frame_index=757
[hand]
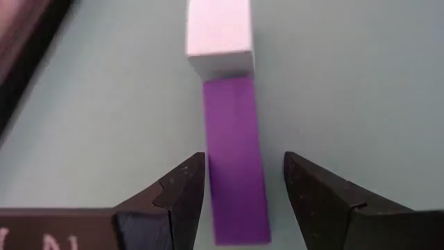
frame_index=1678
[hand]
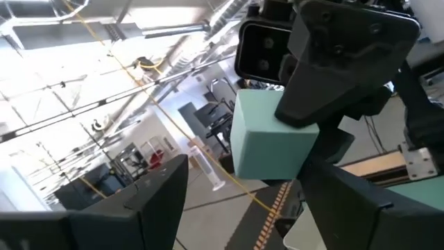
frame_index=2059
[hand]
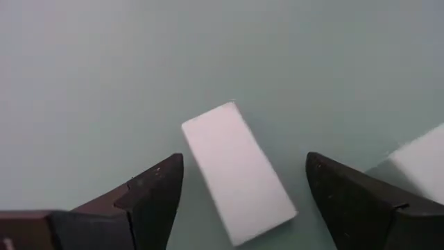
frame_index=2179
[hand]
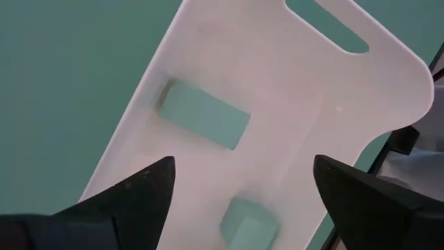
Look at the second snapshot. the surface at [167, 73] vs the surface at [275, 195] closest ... surface at [275, 195]
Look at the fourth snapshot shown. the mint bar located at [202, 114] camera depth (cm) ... 16.8
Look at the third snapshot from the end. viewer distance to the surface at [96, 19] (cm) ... 279.2
